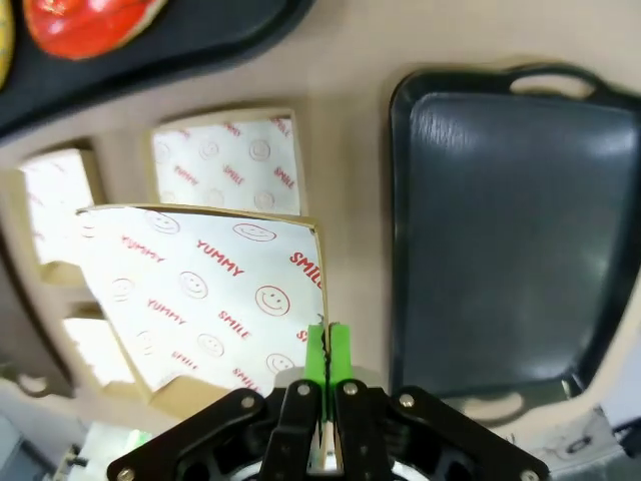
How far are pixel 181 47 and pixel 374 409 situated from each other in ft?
0.95

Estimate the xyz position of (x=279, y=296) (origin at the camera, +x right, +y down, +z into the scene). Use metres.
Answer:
(-0.019, 0.020, 0.153)

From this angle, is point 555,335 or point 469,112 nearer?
point 469,112

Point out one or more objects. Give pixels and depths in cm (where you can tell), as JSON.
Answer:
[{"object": "box", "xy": [201, 296], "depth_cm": 16.1}, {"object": "red donut", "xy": [85, 19]}]

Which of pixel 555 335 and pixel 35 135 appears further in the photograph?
pixel 555 335

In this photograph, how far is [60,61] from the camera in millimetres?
247

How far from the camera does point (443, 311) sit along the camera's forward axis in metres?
0.35

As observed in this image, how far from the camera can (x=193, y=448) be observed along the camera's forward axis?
0.08m

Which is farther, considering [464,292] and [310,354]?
[464,292]

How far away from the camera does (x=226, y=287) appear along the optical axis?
0.513 feet

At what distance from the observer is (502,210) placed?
296 mm

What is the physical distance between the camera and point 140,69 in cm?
25.6

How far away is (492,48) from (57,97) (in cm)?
39.5

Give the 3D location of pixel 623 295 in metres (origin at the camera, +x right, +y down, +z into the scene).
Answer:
(0.337, 0.052, 0.310)

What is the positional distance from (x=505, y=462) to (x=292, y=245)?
0.342 feet

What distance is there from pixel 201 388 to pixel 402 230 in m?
0.20

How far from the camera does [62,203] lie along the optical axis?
313 millimetres

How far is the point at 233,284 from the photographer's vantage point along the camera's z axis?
0.15 meters
